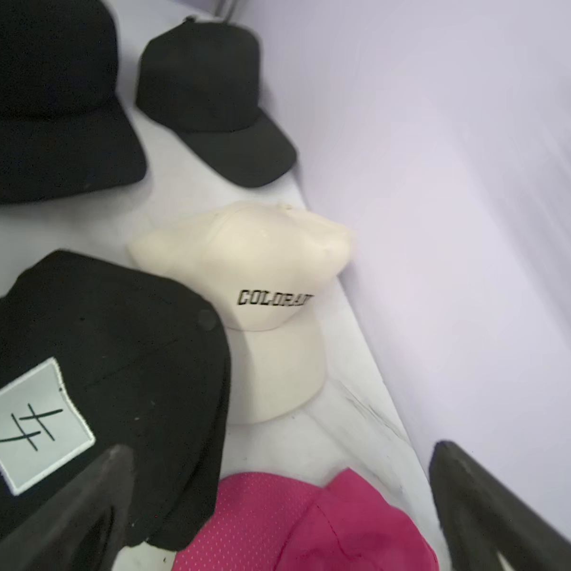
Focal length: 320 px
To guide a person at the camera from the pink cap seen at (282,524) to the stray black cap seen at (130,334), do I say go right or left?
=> left
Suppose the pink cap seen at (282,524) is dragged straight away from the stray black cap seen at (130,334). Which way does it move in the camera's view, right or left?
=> right
